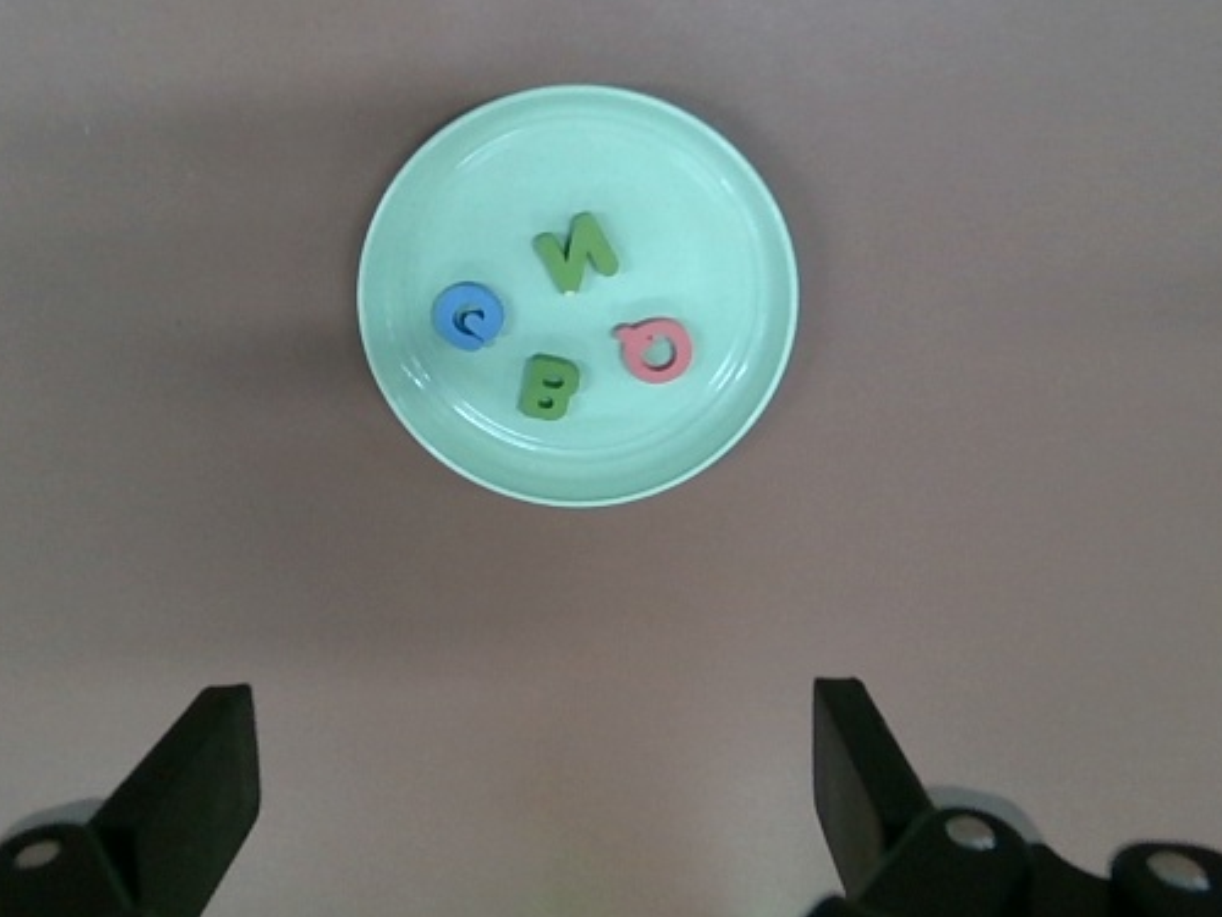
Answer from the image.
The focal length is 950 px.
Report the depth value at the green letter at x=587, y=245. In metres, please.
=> approx. 0.436 metres
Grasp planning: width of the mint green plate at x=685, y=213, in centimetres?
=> approx. 19.7 centimetres
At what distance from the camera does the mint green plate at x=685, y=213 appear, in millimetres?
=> approx. 434 millimetres
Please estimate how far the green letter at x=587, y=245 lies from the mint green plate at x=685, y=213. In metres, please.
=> approx. 0.047 metres
